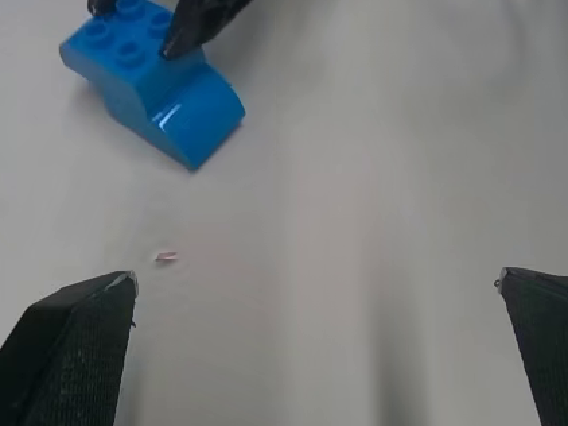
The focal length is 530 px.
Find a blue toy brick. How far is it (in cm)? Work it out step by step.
Position in the image: (175, 103)
Edge pixels: (98, 18), (217, 147)
Size in the image = √((217 - 98)² + (147 - 18)²) = 176 px
Real size ≈ 5.8 cm
Depth = focal length · real size / size in the image = 530 · 5.8 / 176 = 17.5 cm
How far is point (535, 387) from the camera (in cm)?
9.0
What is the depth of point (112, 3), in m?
0.179
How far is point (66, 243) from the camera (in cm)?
18.1
